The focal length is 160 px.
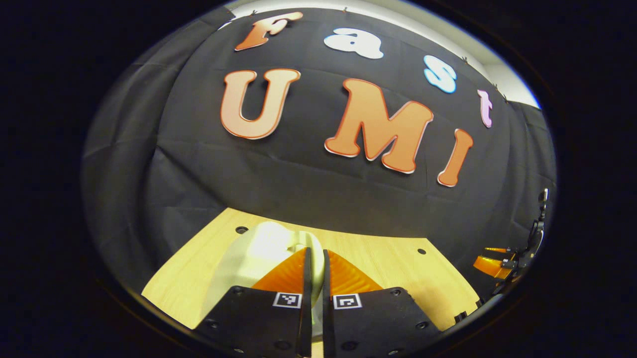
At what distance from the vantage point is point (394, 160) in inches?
21.64

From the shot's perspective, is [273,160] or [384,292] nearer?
[384,292]

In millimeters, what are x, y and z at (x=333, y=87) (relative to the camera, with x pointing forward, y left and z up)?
(472, -56, 380)

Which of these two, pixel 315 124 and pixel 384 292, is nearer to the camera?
pixel 384 292

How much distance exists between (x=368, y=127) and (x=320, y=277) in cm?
54.0

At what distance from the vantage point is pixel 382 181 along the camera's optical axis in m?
0.602

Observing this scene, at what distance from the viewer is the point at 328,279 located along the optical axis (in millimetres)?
88

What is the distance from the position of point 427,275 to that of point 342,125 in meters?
0.783

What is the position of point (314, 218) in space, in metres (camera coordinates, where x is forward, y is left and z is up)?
(0.707, 0.017, -0.192)

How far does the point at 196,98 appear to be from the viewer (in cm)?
47.8

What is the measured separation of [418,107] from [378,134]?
0.225 m

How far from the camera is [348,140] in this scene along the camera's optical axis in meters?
0.542

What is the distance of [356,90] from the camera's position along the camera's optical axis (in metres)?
0.465

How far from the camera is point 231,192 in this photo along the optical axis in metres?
0.665

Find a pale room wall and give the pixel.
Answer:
(448,35)

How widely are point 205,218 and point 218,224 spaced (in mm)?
193

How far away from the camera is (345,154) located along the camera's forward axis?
0.565 meters
